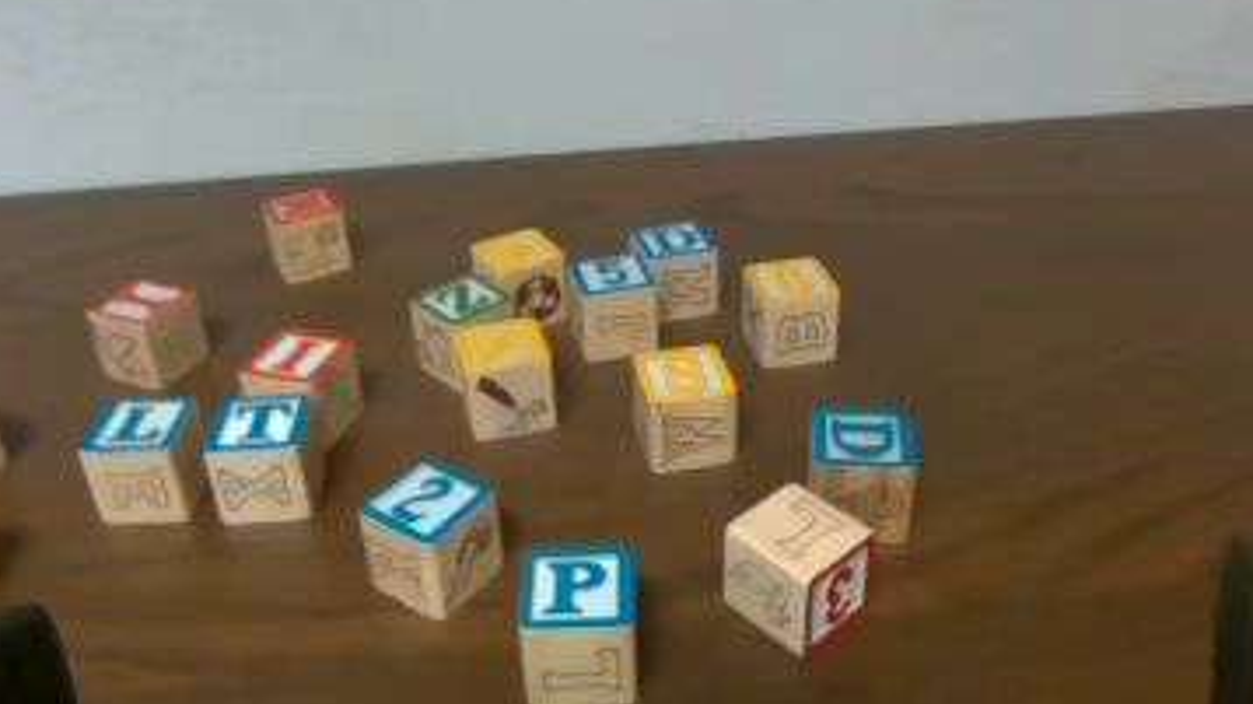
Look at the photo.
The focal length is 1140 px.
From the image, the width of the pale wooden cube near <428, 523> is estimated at 1.7 inches.
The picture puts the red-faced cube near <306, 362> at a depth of 15.7 inches.
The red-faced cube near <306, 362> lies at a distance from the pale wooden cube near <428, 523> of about 4.0 inches.
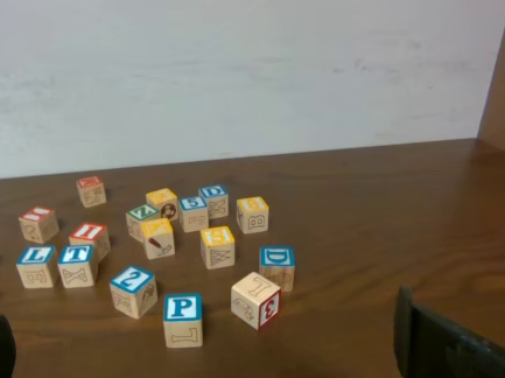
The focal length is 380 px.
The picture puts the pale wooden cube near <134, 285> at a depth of 12.8 inches.
